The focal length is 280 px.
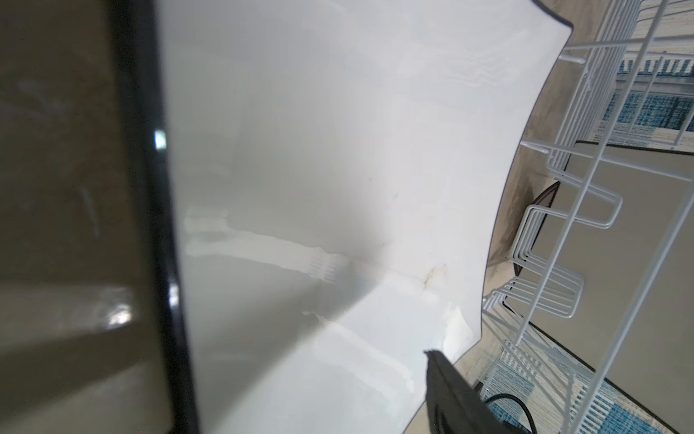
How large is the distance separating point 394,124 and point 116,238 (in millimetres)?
80

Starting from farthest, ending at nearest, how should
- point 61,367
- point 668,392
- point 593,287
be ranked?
point 593,287, point 668,392, point 61,367

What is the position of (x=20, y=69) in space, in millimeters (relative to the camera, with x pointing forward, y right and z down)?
(48, -59, -25)

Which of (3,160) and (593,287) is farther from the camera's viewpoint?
(593,287)

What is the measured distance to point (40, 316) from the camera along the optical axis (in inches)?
2.54

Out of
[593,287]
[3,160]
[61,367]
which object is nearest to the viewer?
[3,160]

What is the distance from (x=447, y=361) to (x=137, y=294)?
0.299 feet

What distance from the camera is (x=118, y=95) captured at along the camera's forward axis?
58 millimetres

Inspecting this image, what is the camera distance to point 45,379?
0.229ft

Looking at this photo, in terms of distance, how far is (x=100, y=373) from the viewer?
0.256ft

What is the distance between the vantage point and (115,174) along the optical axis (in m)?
0.06

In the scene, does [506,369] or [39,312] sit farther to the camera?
[506,369]

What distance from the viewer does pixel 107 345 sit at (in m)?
0.08

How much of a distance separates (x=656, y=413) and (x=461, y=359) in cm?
24.1

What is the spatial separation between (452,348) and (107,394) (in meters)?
0.23

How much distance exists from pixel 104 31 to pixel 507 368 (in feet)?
3.63

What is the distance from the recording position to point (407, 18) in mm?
72

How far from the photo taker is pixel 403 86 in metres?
0.08

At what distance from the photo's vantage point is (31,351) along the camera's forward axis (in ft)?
0.22

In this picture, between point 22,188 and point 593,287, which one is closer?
point 22,188

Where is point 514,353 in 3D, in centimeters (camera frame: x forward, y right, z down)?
(87.6, 49.9, 37.9)

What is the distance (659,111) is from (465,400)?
3.138 feet

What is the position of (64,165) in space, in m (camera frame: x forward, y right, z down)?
(0.057, -0.059, -0.010)
